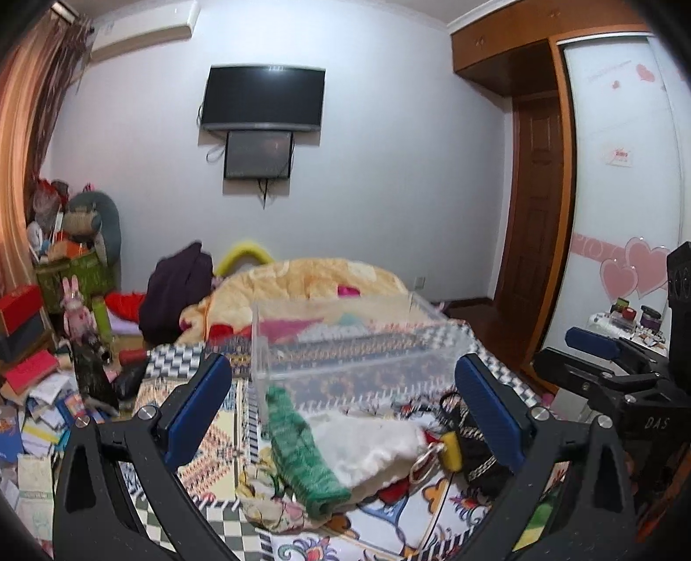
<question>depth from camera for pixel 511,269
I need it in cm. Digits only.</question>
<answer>211</answer>
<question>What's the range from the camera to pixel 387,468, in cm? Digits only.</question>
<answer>17</answer>
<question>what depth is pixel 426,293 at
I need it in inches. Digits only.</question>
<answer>85</answer>
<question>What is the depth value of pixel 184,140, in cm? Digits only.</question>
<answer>126</answer>
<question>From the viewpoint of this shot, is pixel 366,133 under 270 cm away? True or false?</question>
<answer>true</answer>
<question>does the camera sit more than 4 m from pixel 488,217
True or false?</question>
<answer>false</answer>
